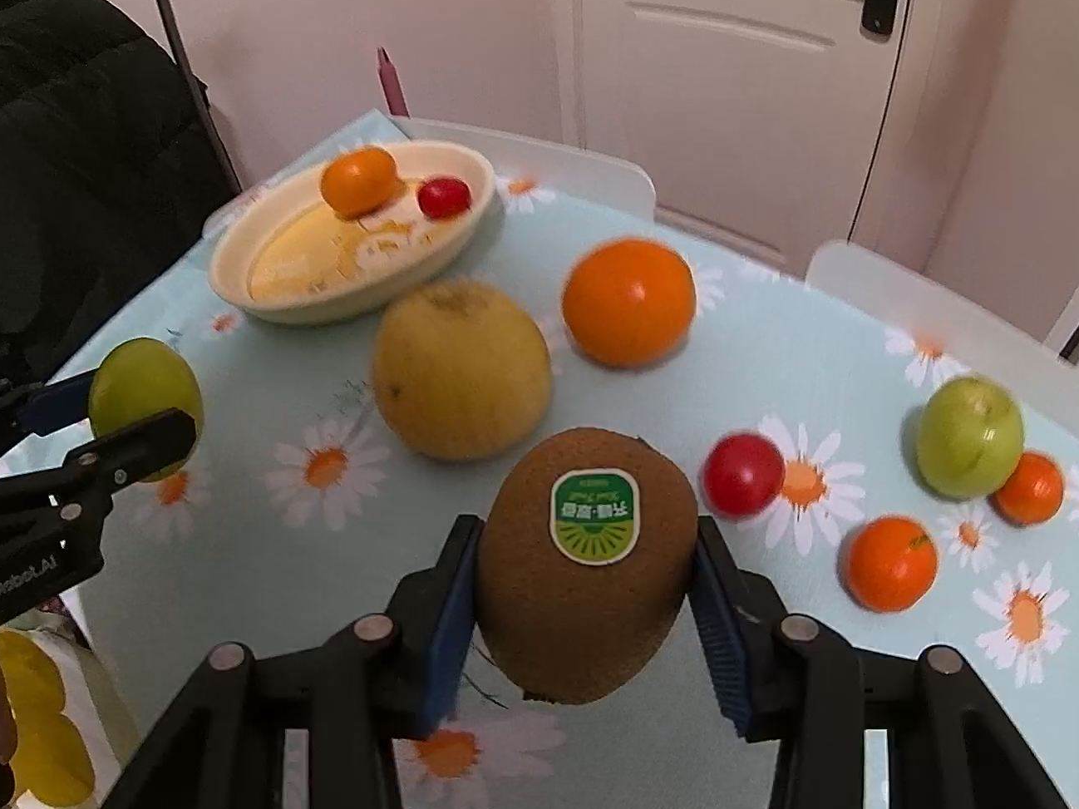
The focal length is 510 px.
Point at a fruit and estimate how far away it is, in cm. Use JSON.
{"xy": [628, 298], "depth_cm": 20.8}
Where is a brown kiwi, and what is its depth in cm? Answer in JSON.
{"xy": [569, 628], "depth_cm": 9.0}
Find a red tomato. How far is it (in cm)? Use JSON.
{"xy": [744, 466], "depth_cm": 17.5}
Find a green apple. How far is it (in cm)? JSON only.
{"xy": [970, 432], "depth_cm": 16.1}
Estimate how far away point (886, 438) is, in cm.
20.8
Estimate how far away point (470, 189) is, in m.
0.320
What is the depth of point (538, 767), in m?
0.133
